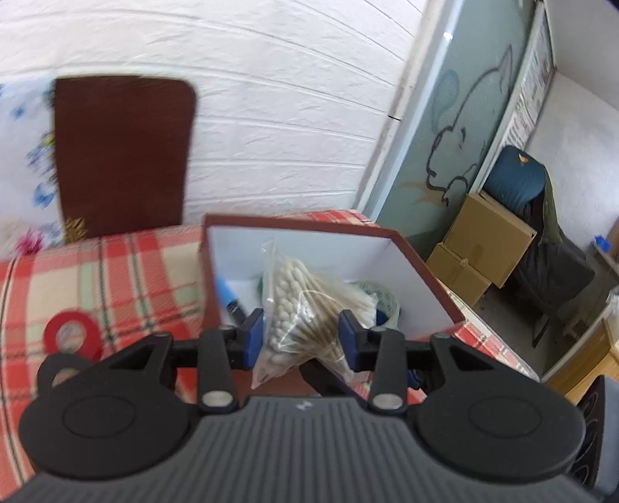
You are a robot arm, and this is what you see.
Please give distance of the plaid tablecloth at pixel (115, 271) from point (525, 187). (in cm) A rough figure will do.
161cm
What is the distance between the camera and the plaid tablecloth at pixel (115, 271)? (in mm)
317mm
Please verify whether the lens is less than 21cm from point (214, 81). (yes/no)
no
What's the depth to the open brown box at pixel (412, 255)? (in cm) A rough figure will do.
39cm
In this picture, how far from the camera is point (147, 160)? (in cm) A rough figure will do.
35cm
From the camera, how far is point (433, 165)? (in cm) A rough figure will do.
89cm
